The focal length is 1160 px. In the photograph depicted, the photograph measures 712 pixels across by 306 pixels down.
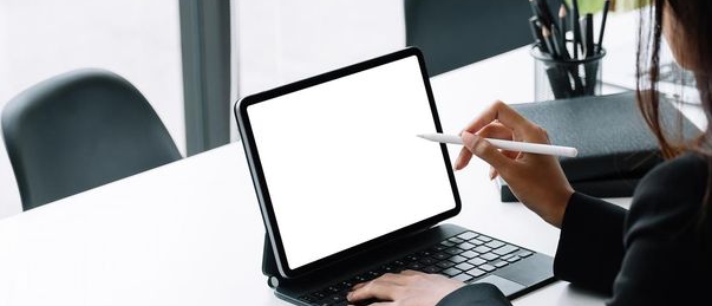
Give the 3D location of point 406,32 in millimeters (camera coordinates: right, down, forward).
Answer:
(113, -268, 2585)

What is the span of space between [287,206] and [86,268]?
287 millimetres

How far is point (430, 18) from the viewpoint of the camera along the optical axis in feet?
8.56

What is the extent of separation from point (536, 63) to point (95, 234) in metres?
0.74

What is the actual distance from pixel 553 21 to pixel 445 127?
0.79 feet

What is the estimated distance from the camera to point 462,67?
2441 mm

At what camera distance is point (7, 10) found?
2.78 meters

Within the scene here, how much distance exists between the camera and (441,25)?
262 centimetres

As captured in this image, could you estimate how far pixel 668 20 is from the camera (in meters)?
0.84

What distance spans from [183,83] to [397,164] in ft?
5.62

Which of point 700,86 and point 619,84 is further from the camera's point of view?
point 619,84

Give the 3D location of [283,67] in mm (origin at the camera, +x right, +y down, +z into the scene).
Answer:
(-219, -259, 3547)

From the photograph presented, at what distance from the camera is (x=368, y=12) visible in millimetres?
3800

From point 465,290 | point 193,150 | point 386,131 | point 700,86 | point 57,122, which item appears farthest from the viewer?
point 193,150

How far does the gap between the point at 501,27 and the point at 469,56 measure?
0.11m

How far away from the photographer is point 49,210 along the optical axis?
5.25 ft

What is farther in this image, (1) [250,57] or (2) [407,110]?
(1) [250,57]

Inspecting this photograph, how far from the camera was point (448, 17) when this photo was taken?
104 inches

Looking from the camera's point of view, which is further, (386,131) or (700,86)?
(386,131)

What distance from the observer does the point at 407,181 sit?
54.5 inches

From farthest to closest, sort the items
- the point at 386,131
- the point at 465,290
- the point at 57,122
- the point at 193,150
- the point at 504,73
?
1. the point at 193,150
2. the point at 504,73
3. the point at 57,122
4. the point at 386,131
5. the point at 465,290

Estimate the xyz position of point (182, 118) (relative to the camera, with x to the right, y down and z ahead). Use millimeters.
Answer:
(-464, -91, 3119)

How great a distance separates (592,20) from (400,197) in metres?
0.57
